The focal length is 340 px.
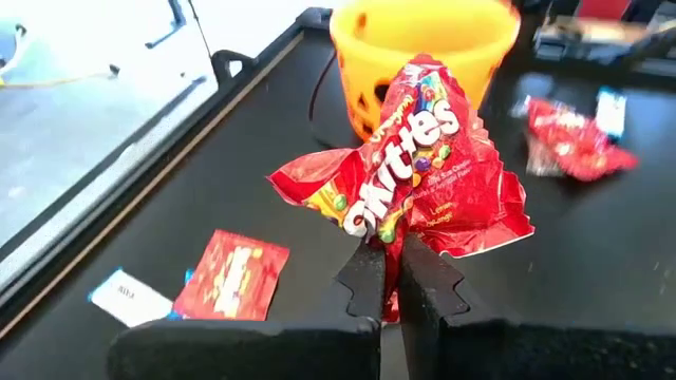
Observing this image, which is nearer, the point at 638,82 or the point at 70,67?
the point at 638,82

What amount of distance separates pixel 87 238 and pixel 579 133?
1.747 feet

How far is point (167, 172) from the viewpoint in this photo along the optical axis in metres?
0.405

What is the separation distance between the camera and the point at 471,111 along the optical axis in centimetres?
10.8

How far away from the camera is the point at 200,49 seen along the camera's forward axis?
2.425 metres

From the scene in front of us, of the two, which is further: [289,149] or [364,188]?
[289,149]

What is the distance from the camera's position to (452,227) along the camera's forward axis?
0.361 feet

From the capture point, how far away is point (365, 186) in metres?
0.096

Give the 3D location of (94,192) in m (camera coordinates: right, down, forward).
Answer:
(-1.148, -0.004, 1.576)

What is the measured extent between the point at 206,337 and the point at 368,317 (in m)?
0.031

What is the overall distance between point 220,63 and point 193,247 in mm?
328

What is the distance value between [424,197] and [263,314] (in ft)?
0.736

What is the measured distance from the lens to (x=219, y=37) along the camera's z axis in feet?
8.347

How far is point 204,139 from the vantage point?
1.445 feet

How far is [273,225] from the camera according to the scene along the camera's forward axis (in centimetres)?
34.8

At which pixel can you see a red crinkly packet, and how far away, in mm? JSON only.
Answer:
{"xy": [417, 170], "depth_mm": 100}

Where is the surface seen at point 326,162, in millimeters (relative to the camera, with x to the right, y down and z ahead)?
(-4, -9, 99)

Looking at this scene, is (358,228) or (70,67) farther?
(70,67)
